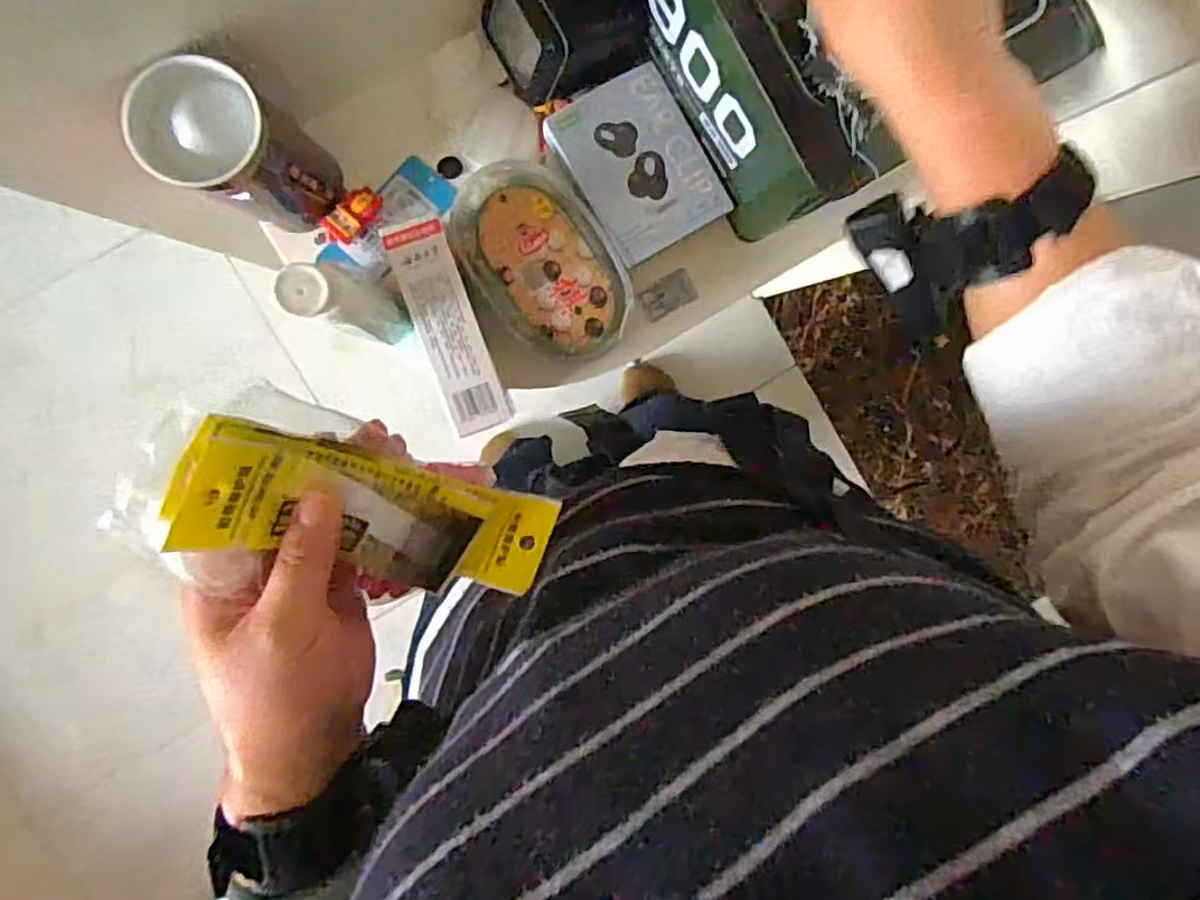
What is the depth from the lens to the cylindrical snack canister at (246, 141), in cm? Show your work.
Edge pixels: (139, 71), (316, 230)
Actual span across the view ≈ 14.7 cm
Apparent span = √((316 - 139)² + (230 - 71)²) = 238 px
Focal length ≈ 730 px
Depth = focal length · actual span / apparent span = 730 · 14.7 / 238 = 45.1 cm
